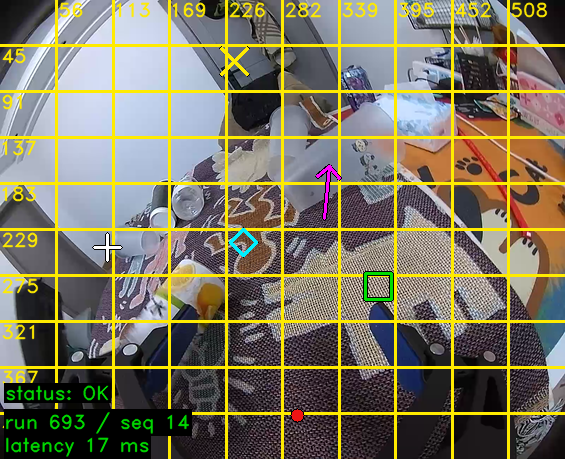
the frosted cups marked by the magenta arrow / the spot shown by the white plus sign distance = 2.932 m
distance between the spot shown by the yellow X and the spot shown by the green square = 1.798 m
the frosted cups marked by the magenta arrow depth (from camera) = 0.230 m
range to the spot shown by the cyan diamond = 0.287 m
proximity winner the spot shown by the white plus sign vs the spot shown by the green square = The spot shown by the green square
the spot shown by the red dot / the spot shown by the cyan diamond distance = 0.218 m
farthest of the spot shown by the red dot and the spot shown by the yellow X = The spot shown by the yellow X
